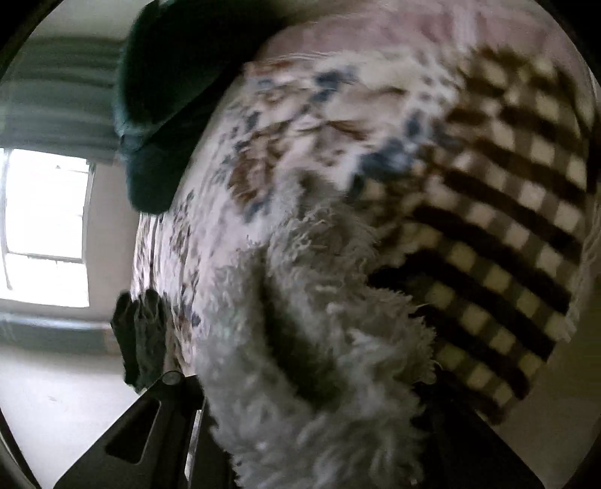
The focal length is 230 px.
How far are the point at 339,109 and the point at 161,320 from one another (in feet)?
2.27

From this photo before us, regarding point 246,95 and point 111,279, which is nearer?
point 246,95

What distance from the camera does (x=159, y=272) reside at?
66.3 cm

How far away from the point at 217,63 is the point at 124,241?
6.085 ft

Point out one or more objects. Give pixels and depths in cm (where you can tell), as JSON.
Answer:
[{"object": "bright window", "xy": [41, 226]}, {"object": "dark green garment", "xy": [169, 94], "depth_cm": 38.5}]

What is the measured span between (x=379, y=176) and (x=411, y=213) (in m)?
0.05

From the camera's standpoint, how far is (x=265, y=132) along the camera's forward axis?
1.120 ft

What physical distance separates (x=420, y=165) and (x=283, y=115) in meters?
0.24

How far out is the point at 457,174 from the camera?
15.6cm

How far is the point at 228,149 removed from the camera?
0.42 meters

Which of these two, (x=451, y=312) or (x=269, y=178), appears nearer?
(x=451, y=312)

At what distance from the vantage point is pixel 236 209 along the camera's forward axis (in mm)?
364

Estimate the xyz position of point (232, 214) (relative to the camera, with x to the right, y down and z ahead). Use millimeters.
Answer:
(-115, -66, 370)

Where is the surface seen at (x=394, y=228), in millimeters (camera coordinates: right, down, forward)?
(82, -23, 191)

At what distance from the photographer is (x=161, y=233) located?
68.7 cm

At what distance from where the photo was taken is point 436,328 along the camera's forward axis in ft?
0.50

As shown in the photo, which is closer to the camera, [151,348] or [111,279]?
[151,348]

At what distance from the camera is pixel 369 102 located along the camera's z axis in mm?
220
